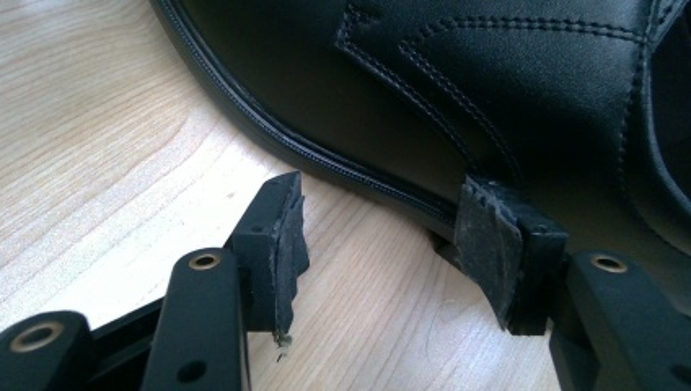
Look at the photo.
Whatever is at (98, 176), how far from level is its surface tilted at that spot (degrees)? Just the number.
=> 0
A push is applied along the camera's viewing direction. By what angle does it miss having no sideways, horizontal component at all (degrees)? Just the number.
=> 25
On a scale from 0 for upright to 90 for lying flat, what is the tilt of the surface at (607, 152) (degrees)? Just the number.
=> 14
